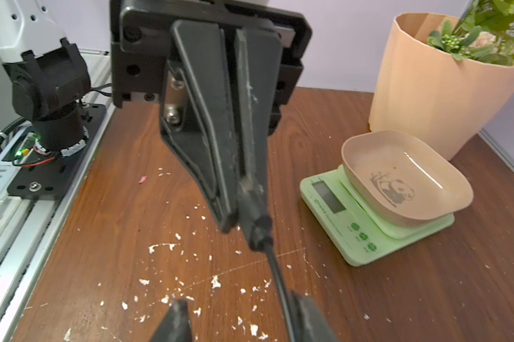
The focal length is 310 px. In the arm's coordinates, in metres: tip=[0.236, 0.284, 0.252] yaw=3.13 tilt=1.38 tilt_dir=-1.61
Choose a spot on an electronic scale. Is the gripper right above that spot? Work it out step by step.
Electronic scale: pixel (364, 218)
Spot straight below the gripper: below the picture
Gap right in the picture ~ 0.192 m
Gap up in the picture ~ 0.221 m
Picture right, in the arm's axes = (cos(yaw), sin(yaw)) = (cos(3.13), sin(3.13)) = (-1.000, 0.012)
Picture up, in the arm's axes = (-sin(yaw), cos(yaw)) = (-0.012, -1.000)
Move = gap right * picture right + gap up * picture up = 0.192 * (-1.000, 0.012) + 0.221 * (-0.012, -1.000) = (-0.195, -0.219) m
Goal = tip + move = (0.236, 0.284) + (-0.195, -0.219) = (0.041, 0.065) m
Length of the move = sqrt((-0.195)**2 + (-0.219)**2) = 0.293 m
Lined up (within 0.02 m)? 0.293 >= 0.02, so no
